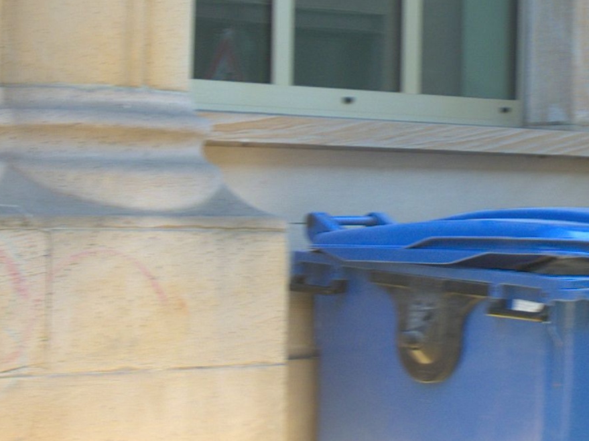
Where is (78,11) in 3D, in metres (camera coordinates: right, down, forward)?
(-0.54, -0.52, 5.71)

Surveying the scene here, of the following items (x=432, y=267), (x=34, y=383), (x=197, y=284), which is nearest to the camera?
(x=34, y=383)

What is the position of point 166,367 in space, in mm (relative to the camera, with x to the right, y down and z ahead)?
(-316, 360, 5674)

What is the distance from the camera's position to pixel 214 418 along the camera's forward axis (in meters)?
5.82

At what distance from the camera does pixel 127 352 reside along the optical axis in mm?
5611

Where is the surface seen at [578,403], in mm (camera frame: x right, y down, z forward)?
(729, 468, 5915)

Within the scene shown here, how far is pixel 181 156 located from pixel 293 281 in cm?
46

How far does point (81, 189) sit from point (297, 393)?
0.83m

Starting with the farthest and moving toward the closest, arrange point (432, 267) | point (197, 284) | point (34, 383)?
point (432, 267), point (197, 284), point (34, 383)

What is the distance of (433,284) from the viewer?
6.18 m

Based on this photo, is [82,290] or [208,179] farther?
[208,179]

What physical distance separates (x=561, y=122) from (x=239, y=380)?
2.39 metres

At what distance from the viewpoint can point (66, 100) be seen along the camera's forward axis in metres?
5.68

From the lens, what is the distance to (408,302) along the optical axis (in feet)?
20.5

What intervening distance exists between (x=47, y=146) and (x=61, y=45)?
0.26 metres

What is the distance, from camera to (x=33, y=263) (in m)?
5.40

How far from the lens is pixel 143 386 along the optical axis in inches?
221

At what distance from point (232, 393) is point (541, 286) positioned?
3.07 feet

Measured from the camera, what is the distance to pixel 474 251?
6.21 m

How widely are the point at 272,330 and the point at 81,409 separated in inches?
25.0

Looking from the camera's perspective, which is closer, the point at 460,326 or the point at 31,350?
the point at 31,350

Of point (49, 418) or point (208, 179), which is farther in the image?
point (208, 179)

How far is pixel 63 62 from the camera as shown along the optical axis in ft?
18.6
